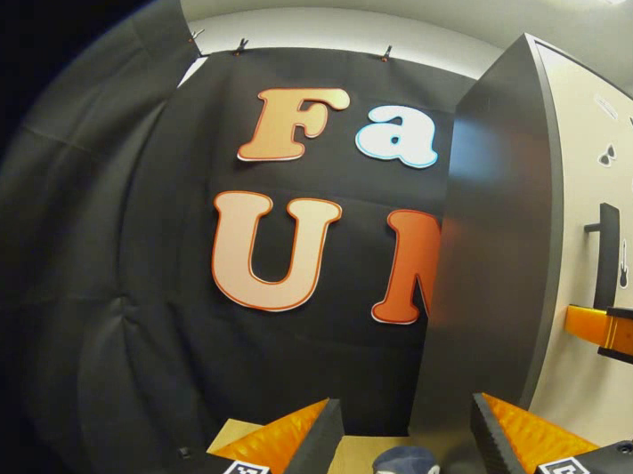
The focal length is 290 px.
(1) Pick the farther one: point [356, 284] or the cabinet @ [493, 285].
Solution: Point [356, 284].
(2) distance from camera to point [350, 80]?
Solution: 782 millimeters.
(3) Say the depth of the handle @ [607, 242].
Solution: 150 millimeters.
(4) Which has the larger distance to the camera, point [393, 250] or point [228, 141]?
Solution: Point [228, 141].
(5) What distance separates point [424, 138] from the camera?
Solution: 727 millimeters.
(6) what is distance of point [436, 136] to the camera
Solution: 728 millimeters.
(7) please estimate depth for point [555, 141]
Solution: 208 millimeters.
